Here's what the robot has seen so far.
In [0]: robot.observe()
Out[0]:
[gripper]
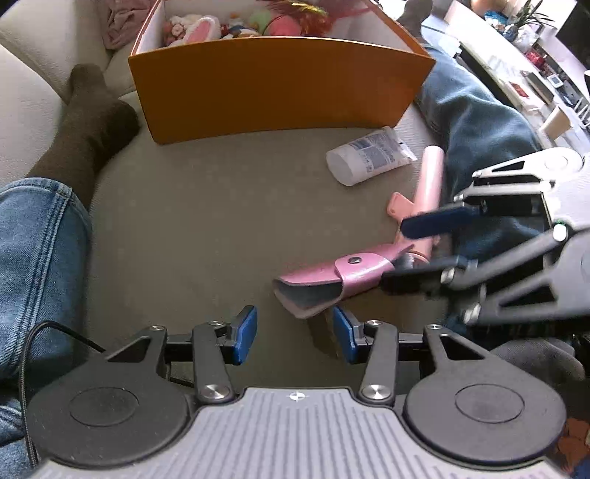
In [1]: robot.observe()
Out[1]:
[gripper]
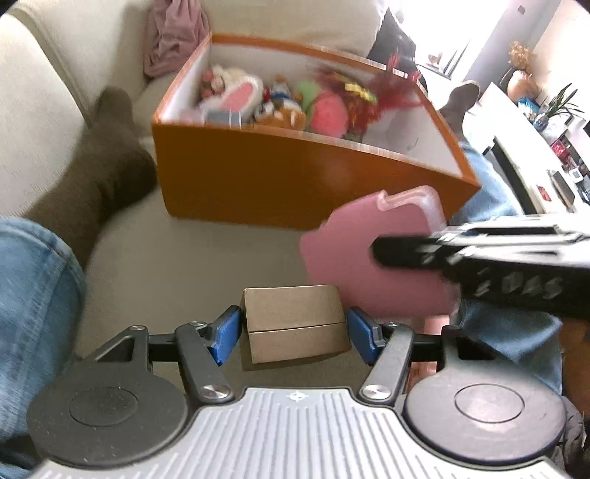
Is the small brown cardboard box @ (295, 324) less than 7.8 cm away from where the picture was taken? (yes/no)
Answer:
no
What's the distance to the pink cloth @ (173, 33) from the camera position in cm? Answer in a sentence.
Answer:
The pink cloth @ (173, 33) sits about 34.2 cm away.
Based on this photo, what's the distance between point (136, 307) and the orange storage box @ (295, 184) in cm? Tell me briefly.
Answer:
17.7 cm
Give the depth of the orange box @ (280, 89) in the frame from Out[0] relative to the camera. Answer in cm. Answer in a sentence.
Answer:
The depth is 22.7 cm.
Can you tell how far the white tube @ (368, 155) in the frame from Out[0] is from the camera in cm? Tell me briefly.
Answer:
Looks like 26.5 cm.
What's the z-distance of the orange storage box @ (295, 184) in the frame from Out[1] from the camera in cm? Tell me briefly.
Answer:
Close to 22.2 cm.
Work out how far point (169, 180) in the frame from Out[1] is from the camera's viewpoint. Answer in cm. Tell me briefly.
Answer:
21.0 cm.
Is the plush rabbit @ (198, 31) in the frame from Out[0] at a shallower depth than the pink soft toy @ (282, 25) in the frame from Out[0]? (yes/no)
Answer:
yes
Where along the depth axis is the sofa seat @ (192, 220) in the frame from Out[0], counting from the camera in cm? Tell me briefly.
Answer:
Estimated at 24.0 cm.
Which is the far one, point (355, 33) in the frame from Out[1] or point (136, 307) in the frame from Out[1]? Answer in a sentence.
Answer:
My answer is point (355, 33) in the frame from Out[1].
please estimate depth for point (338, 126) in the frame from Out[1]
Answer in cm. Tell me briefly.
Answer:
Somewhere near 32.8 cm.
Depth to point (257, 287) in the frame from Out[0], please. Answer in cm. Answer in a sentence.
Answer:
It's 23.1 cm away.
